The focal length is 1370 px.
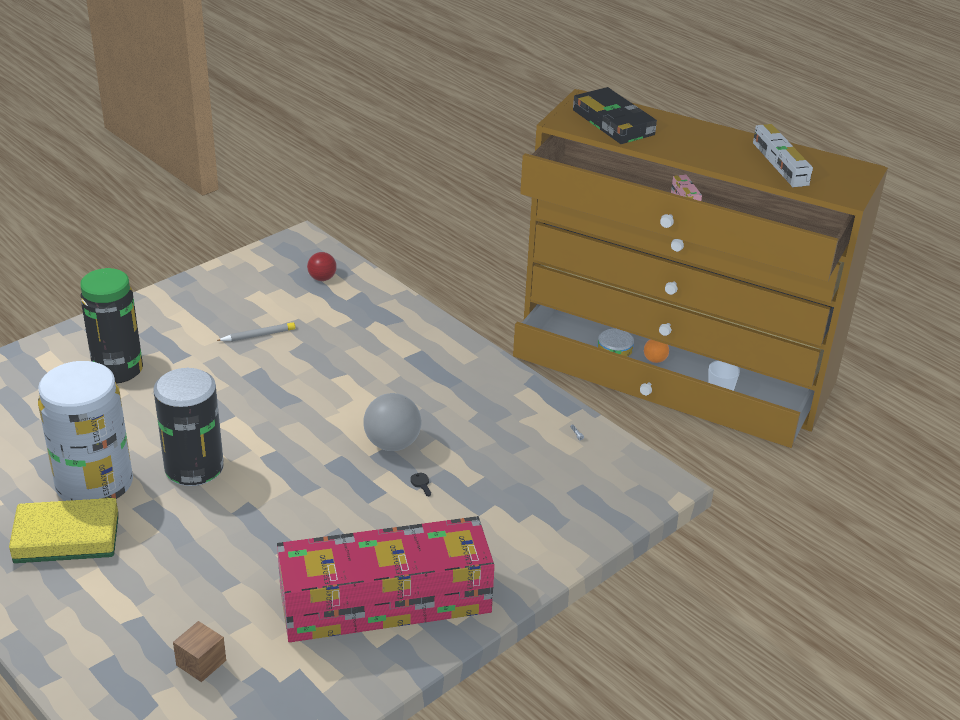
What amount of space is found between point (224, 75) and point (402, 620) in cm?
337.2

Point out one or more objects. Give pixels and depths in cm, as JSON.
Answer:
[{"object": "can", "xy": [189, 426], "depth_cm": 147.7}, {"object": "pen", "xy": [259, 332], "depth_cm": 175.6}]

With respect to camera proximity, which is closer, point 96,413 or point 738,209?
point 96,413

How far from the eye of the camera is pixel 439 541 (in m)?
1.379

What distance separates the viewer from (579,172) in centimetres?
288.1

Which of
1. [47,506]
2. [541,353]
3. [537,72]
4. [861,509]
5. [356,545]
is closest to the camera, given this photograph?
[356,545]

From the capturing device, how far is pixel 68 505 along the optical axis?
146.6 cm

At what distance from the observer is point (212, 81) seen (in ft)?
14.454

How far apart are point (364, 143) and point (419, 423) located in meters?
2.652

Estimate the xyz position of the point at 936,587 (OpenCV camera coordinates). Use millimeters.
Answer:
(906, 451, 2727)

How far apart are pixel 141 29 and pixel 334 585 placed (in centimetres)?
274.0

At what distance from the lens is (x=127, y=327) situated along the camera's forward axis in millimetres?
1632

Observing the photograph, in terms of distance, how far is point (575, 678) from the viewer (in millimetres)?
2511

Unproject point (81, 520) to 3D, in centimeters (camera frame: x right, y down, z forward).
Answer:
(-42.0, 16.9, 144.8)

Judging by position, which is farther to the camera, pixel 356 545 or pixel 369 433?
pixel 369 433

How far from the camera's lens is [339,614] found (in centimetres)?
134.9

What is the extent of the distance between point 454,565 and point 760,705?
1312 mm

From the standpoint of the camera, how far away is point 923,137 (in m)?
4.268
